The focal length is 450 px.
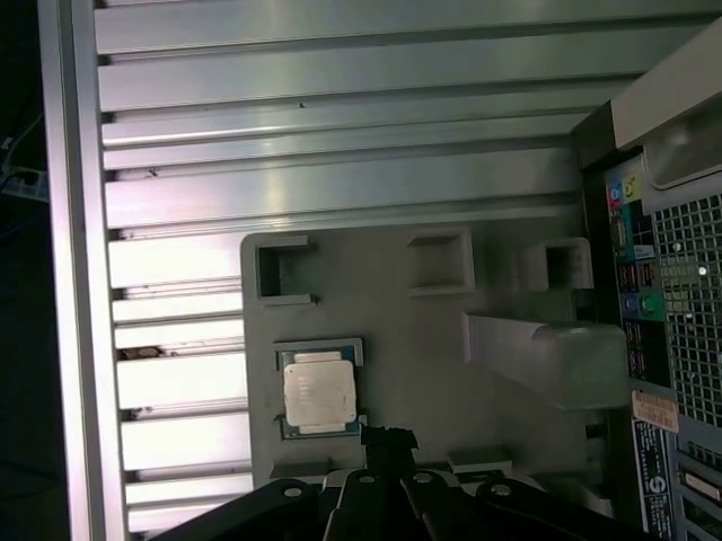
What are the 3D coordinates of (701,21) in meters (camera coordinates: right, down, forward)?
(0.238, -0.178, 0.309)

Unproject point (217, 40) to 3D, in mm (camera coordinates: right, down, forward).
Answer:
(-97, -162, 302)

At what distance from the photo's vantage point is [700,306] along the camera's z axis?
21.8 centimetres

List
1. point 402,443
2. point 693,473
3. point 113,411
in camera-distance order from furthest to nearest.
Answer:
point 113,411, point 693,473, point 402,443

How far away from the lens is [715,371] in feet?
0.698

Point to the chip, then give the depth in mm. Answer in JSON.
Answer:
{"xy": [320, 389], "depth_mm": 273}

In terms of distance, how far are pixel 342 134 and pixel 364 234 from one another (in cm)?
7.1

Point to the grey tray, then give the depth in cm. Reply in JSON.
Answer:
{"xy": [430, 337], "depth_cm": 29.0}

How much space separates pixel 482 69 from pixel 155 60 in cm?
22.3

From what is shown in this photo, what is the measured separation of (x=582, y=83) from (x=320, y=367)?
262 mm

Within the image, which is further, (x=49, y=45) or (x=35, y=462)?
(x=35, y=462)

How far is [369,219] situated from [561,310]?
5.53 inches

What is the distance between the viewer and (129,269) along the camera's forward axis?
11.59 inches

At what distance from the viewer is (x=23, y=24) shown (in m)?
1.137

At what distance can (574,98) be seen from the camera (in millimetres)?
305

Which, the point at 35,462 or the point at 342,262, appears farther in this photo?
the point at 35,462

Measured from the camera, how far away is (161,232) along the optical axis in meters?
0.298

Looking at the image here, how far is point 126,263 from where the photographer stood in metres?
0.295

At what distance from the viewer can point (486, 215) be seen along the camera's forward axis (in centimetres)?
30.2
